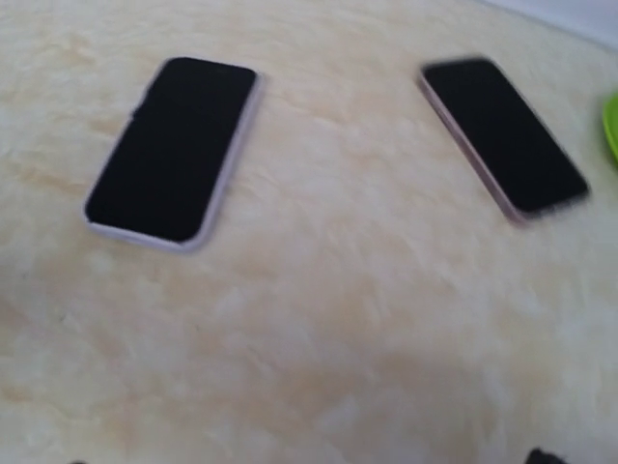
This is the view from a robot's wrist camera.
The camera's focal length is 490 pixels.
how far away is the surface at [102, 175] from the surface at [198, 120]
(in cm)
7.0

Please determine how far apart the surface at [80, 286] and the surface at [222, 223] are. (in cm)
8.8

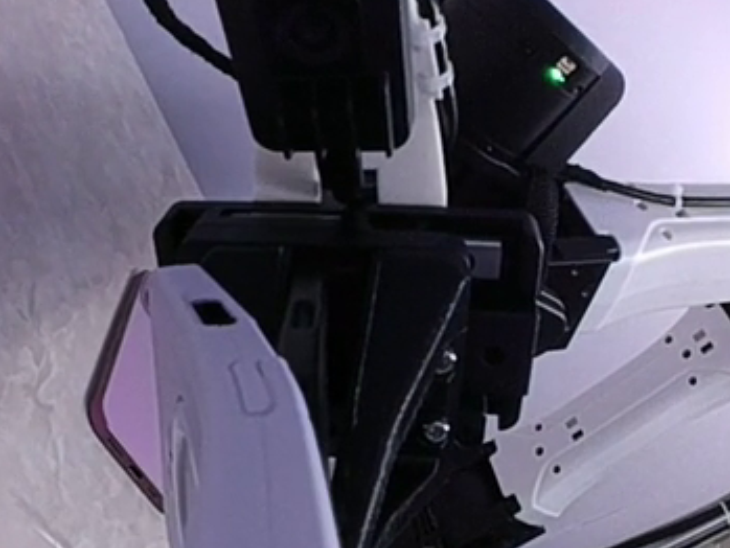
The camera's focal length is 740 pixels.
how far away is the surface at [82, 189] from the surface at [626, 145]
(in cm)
52.7

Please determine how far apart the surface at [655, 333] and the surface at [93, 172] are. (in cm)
57.9

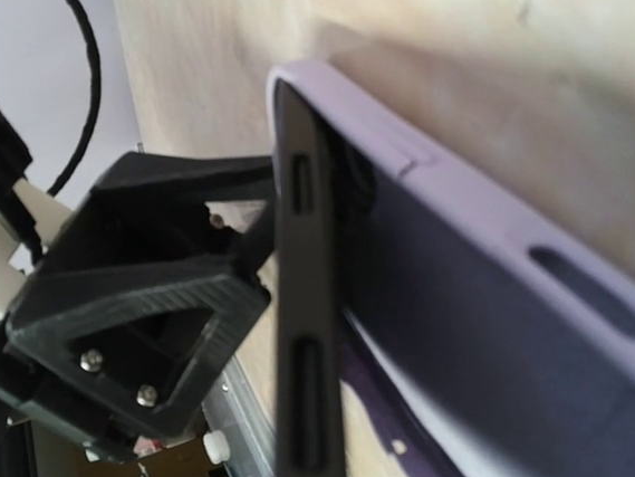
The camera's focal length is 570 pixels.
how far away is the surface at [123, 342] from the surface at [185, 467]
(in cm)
566.6

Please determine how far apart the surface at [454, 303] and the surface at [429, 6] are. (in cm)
5.2

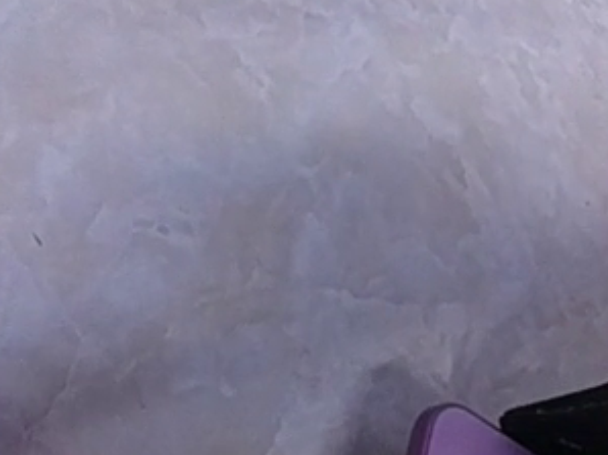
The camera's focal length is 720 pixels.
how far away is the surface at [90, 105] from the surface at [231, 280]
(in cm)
6.9

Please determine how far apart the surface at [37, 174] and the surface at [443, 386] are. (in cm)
14.2

